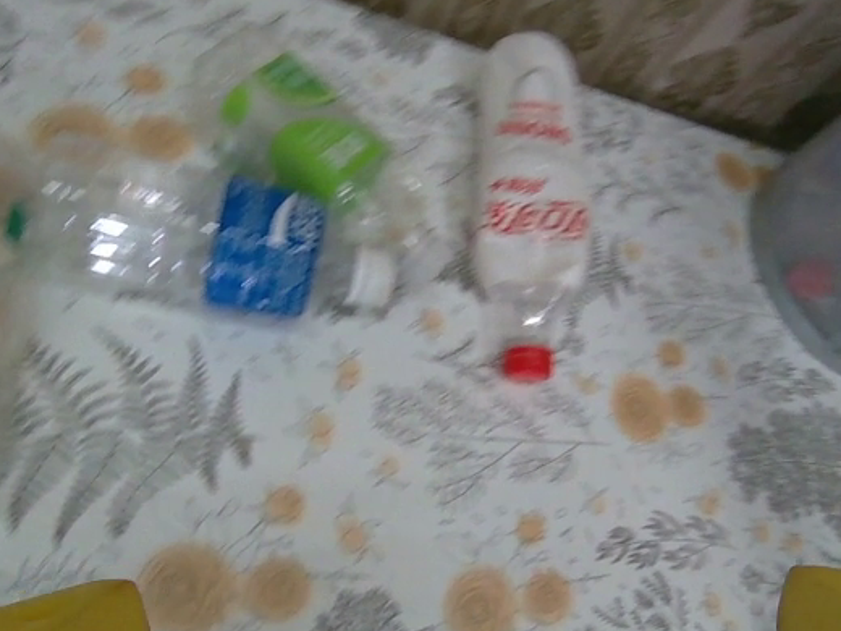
- If the bottles at (266, 245) were slid sideways to the nearer side edge of the photo, which edge would it reach, right or left?
- left
- Reading the objects left to right like words in a sentence, does the bottles at (266, 245) come before or after the white bottle at (532, 203)?
- before
